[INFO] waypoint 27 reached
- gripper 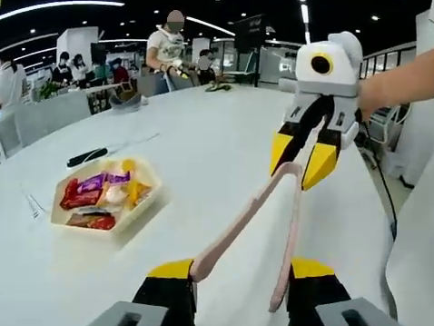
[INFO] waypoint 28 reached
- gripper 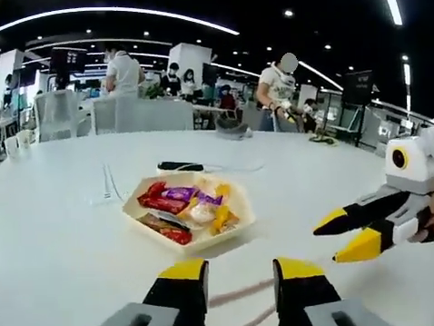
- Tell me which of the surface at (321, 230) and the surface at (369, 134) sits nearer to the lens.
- The surface at (321, 230)
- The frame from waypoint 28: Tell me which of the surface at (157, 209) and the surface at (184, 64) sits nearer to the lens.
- The surface at (157, 209)
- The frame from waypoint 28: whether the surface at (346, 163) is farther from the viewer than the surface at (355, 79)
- No
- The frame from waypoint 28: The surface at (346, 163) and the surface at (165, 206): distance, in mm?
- 894 mm
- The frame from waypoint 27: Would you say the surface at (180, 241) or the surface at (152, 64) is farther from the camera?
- The surface at (152, 64)
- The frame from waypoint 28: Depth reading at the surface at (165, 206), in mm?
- 309 mm
